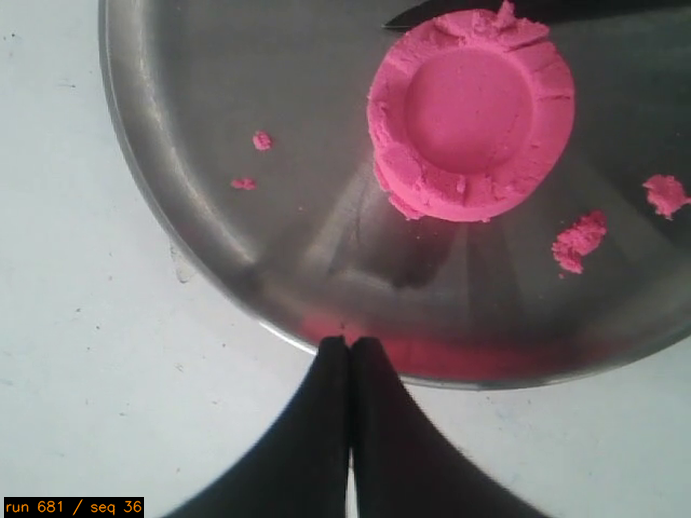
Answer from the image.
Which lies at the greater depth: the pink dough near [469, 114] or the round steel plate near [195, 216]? Between the pink dough near [469, 114] and the round steel plate near [195, 216], the one lying at greater depth is the round steel plate.
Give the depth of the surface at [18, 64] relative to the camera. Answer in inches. The distance from the camera to the surface at [18, 64] is 8.7 in.
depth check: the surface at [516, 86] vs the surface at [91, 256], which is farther Of the pair the surface at [516, 86] and the surface at [91, 256], the one farther out is the surface at [91, 256].
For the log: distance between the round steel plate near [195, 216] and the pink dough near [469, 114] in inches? Measured in 3D, the distance from the round steel plate near [195, 216] to the pink dough near [469, 114] is 4.1 in.
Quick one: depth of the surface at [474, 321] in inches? In camera coordinates, the surface at [474, 321] has a depth of 7.3 in.
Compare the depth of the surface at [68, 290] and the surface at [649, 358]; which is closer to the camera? Of the surface at [68, 290] and the surface at [649, 358], the shallower in depth is the surface at [649, 358].
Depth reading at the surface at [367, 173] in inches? Looking through the camera, the surface at [367, 173] is about 7.7 in away.
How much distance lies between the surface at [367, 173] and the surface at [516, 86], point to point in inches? Between the surface at [367, 173] and the surface at [516, 86], the distance is 2.3 in.
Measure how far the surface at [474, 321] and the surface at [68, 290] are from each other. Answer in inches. The Euclidean distance from the surface at [474, 321] to the surface at [68, 290] measures 6.2 in.
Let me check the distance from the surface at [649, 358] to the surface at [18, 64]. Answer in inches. The surface at [649, 358] and the surface at [18, 64] are 10.4 in apart.
